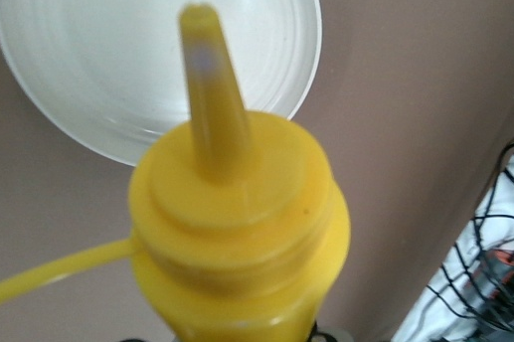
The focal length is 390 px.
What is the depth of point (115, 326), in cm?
43.7
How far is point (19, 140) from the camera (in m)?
0.290
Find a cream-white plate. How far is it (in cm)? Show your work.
Position in the image: (86, 4)
Edges: (2, 48), (319, 48)
Apparent size = 319 - 2 = 317 px
Physical size ≈ 20.3 cm
Depth = focal length × physical size / apparent size = 390 × 20.3 / 317 = 25.0 cm
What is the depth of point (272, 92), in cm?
30.6
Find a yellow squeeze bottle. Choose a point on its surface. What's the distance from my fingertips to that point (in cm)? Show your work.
Where the fingertips would meet: pixel (272, 312), depth ≈ 16.4 cm
Yellow squeeze bottle: pixel (241, 233), depth ≈ 6.6 cm
Forward = object depth - fingertip depth = 6.6 - 16.4 = -9.8 cm
Right of the fingertips ≈ 0.1 cm
Down from the fingertips ≈ -4.9 cm
Distance = √(forward² + right² + down²) = √((-9.8)² + 0.1² + (-4.9)²) = 11.0 cm
